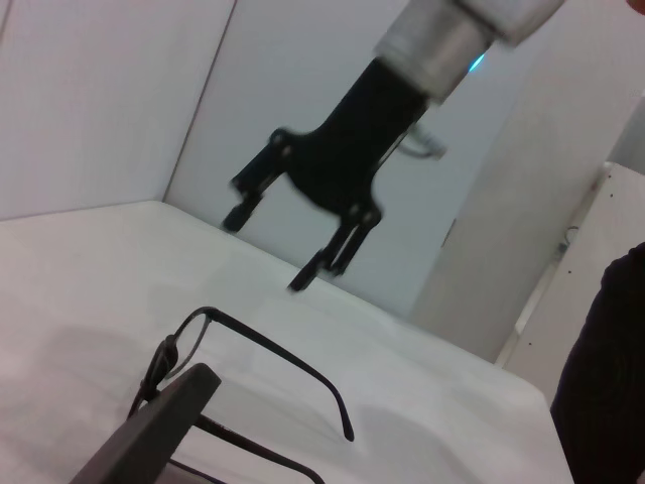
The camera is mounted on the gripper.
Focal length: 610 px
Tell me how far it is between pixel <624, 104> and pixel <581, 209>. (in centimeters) 33.0 centimeters.
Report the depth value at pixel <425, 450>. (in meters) 0.512 meters.
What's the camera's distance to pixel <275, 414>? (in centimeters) 46.6 centimeters.
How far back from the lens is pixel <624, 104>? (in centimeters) 183.8 centimeters.
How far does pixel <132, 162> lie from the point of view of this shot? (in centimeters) 74.7 centimeters.
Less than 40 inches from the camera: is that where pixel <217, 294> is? Yes.
